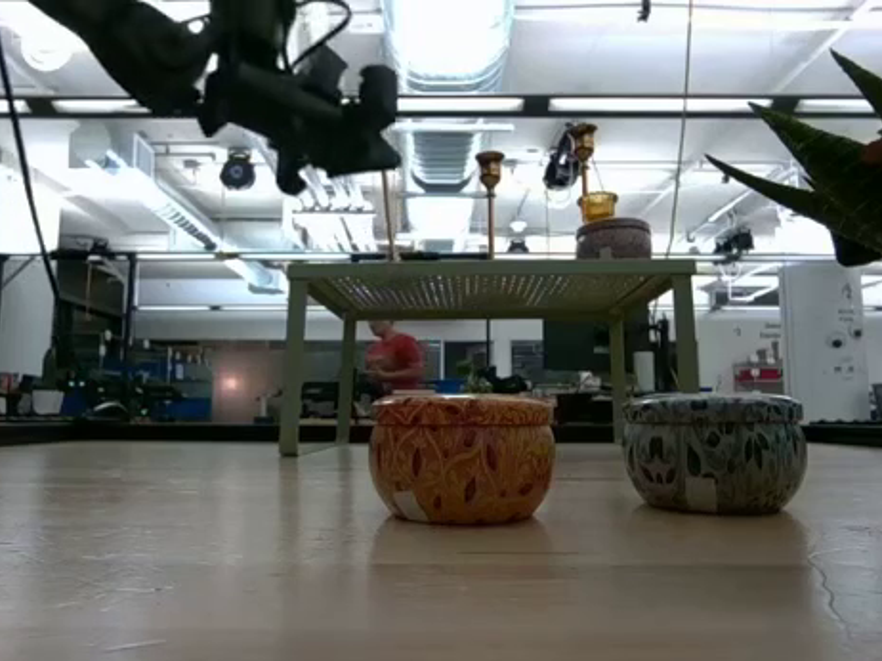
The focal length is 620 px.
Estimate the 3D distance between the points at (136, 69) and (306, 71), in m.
0.16
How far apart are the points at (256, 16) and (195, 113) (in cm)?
10.5
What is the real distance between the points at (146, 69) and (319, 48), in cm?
18.0
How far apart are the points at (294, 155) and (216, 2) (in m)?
0.16
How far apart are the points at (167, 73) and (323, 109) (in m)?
0.14
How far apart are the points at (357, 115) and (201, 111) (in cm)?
13.7
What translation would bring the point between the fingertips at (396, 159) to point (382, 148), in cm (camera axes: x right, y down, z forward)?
-1.3, -0.2, -3.4
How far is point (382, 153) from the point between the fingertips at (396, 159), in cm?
3.8
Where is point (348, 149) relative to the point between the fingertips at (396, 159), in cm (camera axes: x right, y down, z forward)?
-4.9, 0.0, -3.4
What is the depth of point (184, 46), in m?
0.51
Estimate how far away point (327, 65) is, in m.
0.61
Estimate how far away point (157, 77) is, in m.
0.50
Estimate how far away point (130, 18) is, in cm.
49.7
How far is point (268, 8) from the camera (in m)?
0.56
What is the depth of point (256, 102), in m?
0.55
